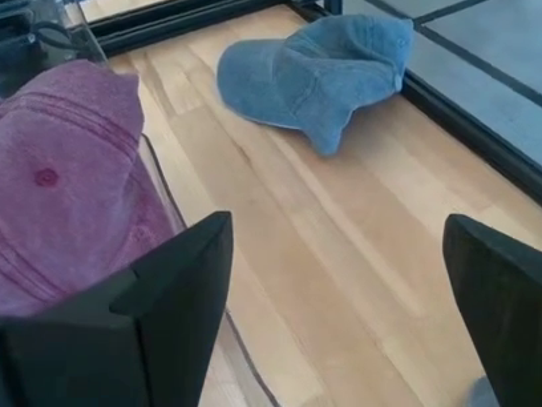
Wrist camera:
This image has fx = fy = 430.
Depth reading at the grey cap? Answer in inches.
16.2 inches
In the real world, how wide is the grey cap? Answer in inches.
7.5 inches
